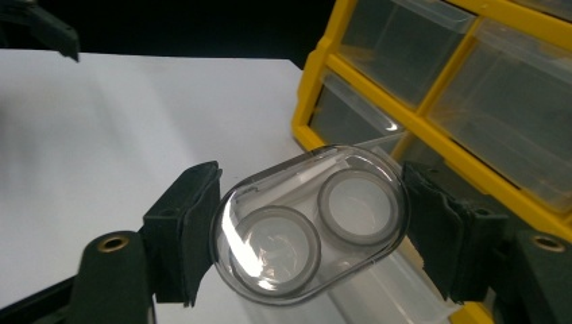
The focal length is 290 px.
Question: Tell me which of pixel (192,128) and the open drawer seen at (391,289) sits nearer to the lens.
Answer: the open drawer seen at (391,289)

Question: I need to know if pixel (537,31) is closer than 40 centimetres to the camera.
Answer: yes

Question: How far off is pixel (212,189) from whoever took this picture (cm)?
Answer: 8.5 centimetres

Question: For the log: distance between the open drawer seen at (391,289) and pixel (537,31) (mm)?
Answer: 177 millimetres

